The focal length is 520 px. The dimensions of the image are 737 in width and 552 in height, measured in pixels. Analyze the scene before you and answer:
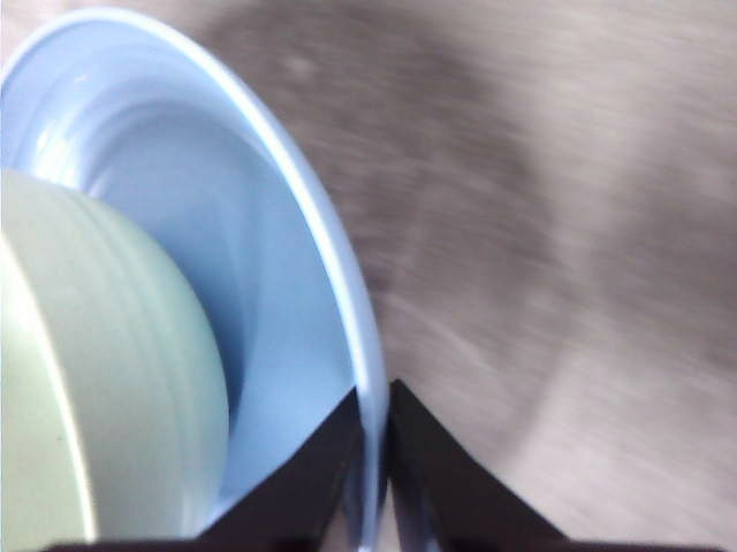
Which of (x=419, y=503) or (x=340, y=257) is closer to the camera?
(x=419, y=503)

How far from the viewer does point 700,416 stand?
12.3 centimetres

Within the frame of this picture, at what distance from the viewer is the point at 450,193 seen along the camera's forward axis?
148 mm

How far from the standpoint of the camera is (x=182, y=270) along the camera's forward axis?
0.155m

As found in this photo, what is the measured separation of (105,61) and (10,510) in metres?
0.137

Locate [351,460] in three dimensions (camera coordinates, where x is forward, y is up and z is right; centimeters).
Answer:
(8.9, -3.2, -0.4)

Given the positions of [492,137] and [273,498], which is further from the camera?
[492,137]

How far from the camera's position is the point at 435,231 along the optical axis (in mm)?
151

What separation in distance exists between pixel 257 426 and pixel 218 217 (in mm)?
58

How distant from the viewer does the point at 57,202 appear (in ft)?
0.382

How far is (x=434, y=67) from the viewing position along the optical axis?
14.6 centimetres

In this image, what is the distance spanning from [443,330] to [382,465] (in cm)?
6.1

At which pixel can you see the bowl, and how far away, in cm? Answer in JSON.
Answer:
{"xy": [93, 381], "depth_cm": 9.5}

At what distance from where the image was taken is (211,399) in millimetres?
125

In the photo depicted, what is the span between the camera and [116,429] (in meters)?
0.096

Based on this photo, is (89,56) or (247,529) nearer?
(247,529)

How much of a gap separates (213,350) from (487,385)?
76 mm

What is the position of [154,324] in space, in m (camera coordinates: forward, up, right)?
(0.114, -0.011, -0.049)
